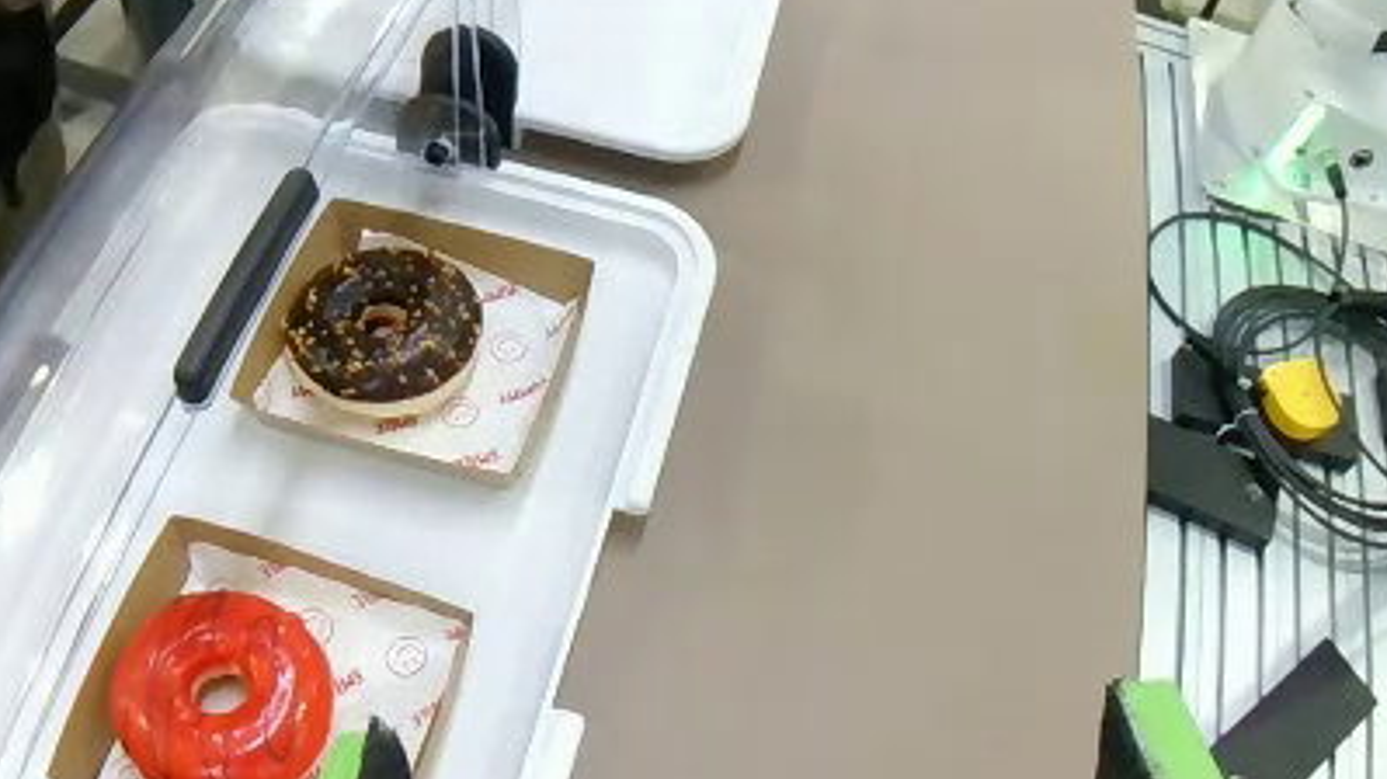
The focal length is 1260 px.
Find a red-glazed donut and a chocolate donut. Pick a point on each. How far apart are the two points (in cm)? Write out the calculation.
Red-glazed donut: at (255, 749), depth ~ 45.9 cm
Chocolate donut: at (387, 325), depth ~ 59.2 cm
Difference in the image plane ~ 17.0 cm
Depth difference = 59.2 - 45.9 = 13.3 cm
Straight-line distance = sqrt(difference in the image plane**2 + depth difference**2) = sqrt(17.0**2 + 13.3**2) = 21.6 cm
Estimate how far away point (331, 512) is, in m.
0.56
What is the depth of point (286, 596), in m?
0.53
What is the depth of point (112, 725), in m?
0.48
